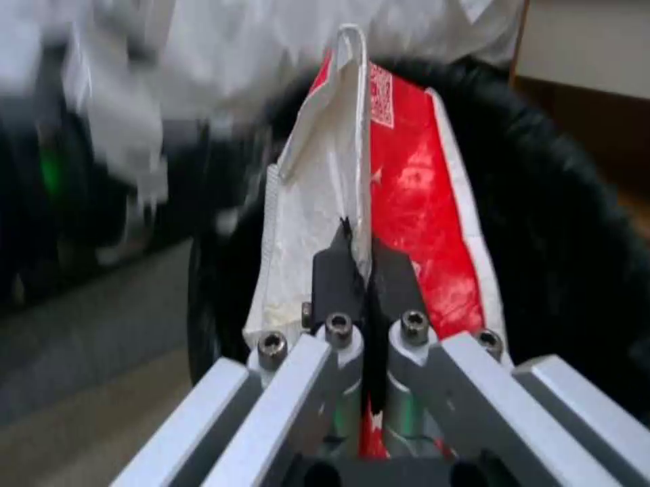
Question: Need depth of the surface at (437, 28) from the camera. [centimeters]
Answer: 67.4 centimeters

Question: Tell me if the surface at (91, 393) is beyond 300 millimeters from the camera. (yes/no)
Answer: yes

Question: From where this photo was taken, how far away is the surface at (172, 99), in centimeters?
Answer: 40.9 centimeters

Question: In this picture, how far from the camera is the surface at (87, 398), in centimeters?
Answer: 56.5 centimeters

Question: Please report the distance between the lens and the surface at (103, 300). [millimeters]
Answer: 525 millimeters

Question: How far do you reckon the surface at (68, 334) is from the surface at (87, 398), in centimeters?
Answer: 10.0 centimeters

